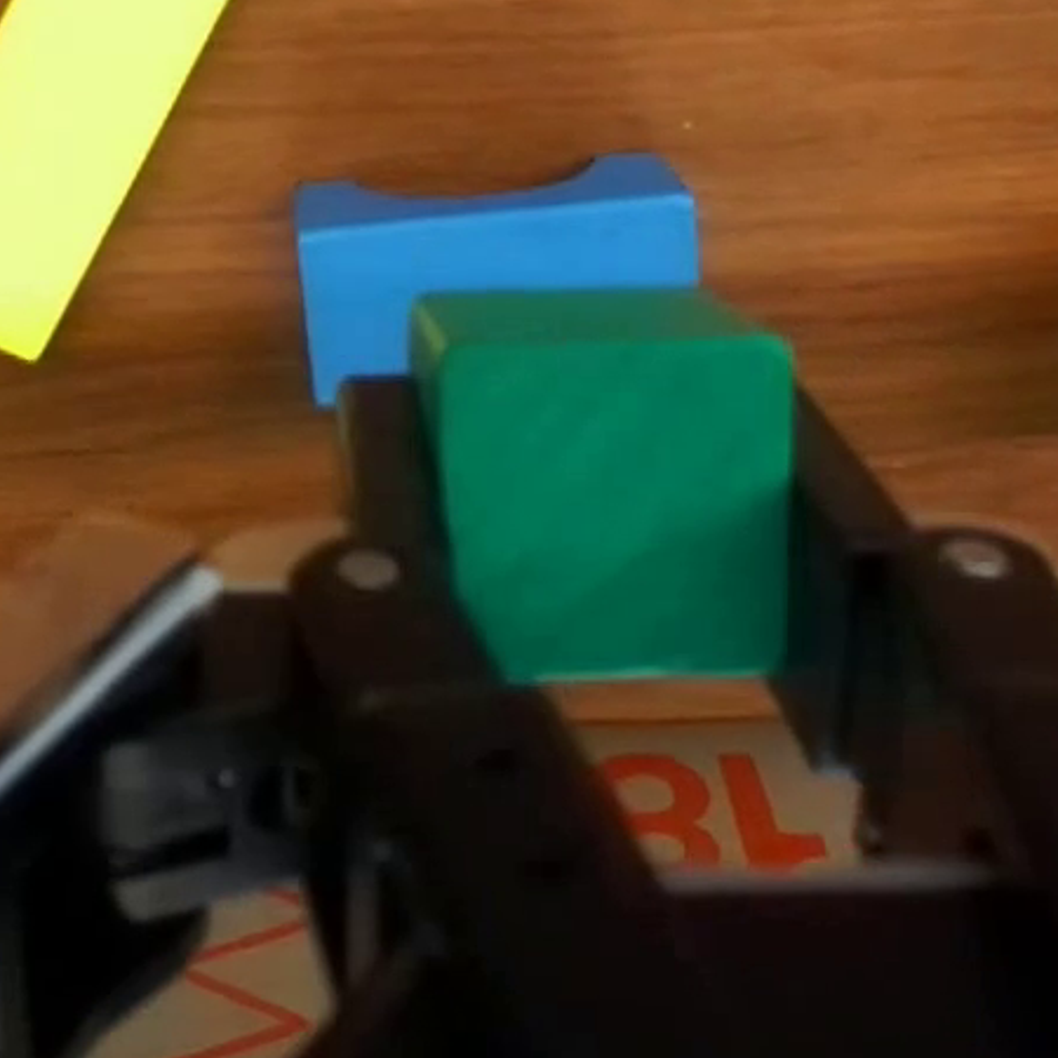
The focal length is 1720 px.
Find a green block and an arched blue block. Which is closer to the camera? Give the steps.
Green block: pixel (607, 396), depth ≈ 14.9 cm
Arched blue block: pixel (596, 231), depth ≈ 25.3 cm
Depths: 14.9 < 25.3
Closer to the camera: green block
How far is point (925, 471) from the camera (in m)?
0.30
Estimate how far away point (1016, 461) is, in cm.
30.3
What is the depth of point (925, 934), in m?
0.09
